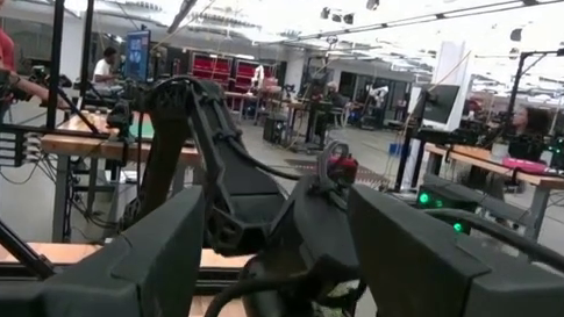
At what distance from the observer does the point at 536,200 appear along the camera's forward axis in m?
2.963

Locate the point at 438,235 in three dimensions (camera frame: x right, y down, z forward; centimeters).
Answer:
(3.1, 1.5, 7.8)

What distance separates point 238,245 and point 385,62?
5977 mm

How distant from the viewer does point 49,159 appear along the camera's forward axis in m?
1.904

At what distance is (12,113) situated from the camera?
189.3cm

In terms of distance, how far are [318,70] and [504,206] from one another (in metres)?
3.374

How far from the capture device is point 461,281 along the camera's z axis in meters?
0.065

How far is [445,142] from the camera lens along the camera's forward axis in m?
3.699

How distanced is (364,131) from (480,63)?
1.966 meters

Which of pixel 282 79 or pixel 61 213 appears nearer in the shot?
pixel 61 213

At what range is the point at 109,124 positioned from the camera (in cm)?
198.7

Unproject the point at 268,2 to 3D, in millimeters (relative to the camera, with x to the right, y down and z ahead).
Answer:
(-210, -2289, 5401)

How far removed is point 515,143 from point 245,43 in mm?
3861

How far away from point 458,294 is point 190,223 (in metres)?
0.053

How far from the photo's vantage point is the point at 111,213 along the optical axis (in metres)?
2.805

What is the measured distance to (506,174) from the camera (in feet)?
9.601

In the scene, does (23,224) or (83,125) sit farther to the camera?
(23,224)

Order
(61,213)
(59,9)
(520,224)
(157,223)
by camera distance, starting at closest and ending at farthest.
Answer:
(157,223), (59,9), (61,213), (520,224)

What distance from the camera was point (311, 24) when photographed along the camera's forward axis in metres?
5.614

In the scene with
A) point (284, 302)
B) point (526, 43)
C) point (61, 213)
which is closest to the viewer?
point (284, 302)

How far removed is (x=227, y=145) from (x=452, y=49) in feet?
15.156

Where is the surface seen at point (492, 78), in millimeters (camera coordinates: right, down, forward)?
(2573, -993, 4794)

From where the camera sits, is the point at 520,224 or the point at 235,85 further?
the point at 235,85
